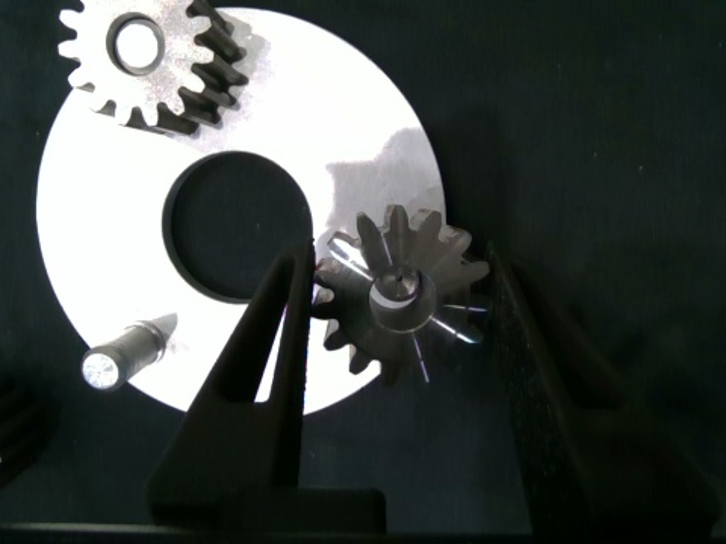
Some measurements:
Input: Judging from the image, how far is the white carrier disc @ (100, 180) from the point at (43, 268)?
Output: 4.3 cm
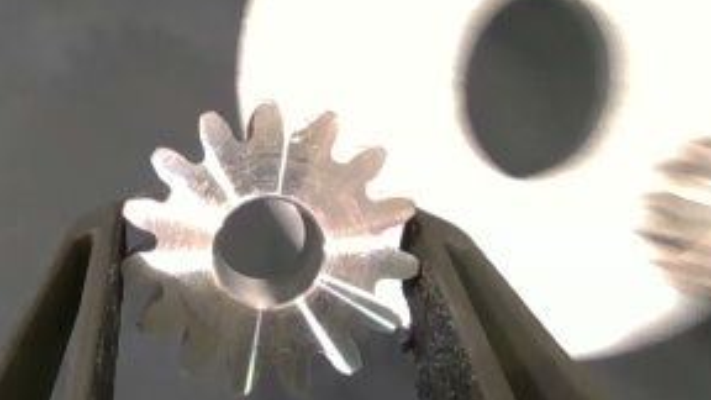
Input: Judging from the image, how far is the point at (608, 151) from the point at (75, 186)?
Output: 13.6 cm
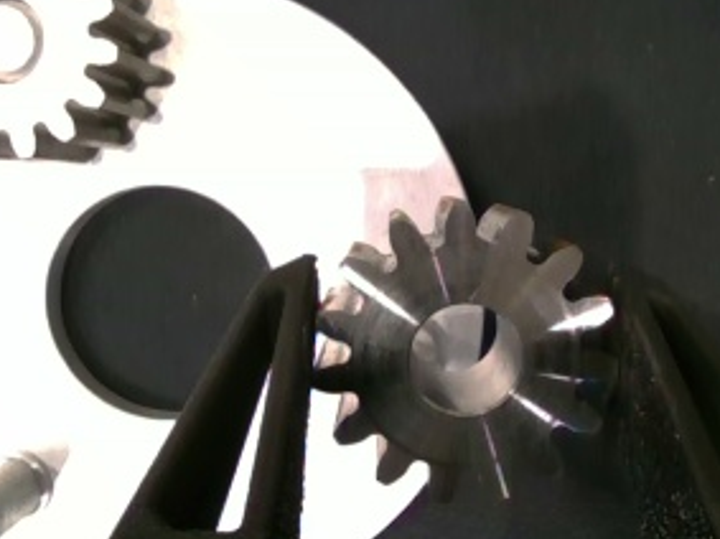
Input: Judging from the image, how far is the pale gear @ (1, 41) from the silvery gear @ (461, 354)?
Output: 9.8 cm
